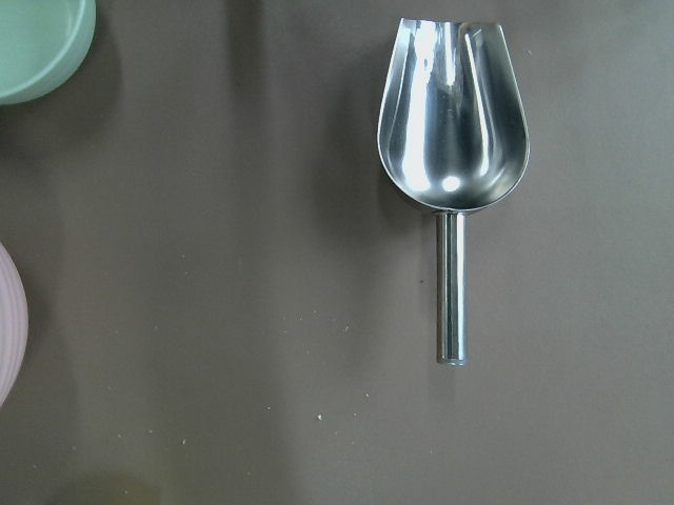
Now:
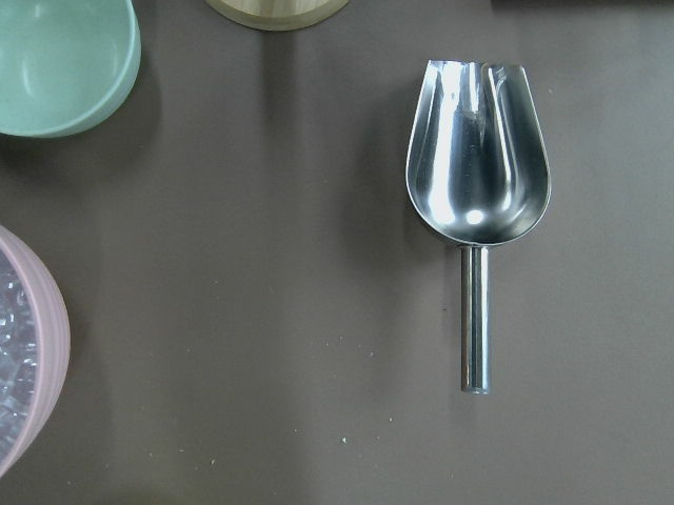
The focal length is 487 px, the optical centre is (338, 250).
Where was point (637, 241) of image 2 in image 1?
[619, 207]
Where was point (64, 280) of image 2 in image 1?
[23, 257]
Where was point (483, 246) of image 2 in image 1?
[459, 212]
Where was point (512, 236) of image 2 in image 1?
[489, 201]
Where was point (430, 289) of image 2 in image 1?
[406, 261]
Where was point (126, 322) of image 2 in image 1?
[90, 300]
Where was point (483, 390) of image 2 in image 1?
[460, 361]
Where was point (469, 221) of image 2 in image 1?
[445, 188]
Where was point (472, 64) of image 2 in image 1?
[447, 24]
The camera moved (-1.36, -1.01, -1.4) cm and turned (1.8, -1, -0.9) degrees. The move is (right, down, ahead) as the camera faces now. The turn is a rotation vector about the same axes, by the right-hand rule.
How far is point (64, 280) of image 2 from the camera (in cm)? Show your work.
In image 1: (23, 257)
Lens distortion: small
Corrected for the turn = (23, 257) rotated by (-1.8, 1, 0.9) degrees = (34, 267)
Disparity in x = 34 - 64 = -30 px
Pixels from centre = 34 - 338 = -304 px
Depth = (focal length × move right - pixels from centre × move ahead) / disparity = (487 × (-1.36) - (-304) × (-1.4)) / (-30) = (-662.32 - 425.6) / (-30) = -1087.92 / (-30) = 36.3 cm
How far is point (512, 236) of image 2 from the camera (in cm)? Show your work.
In image 1: (489, 201)
Lens distortion: small
Corrected for the turn = (489, 201) rotated by (-1.8, 1, 0.9) degrees = (499, 219)
Disparity in y = 219 - 236 = -17 px
Pixels from centre = 219 - 250 = -31 px
Depth = (focal length × move down - pixels from centre × move ahead) / disparity = (487 × (-1.01) - (-31) × (-1.4)) / (-17) = (-491.87 - 43.4) / (-17) = -535.27 / (-17) = 31.5 cm
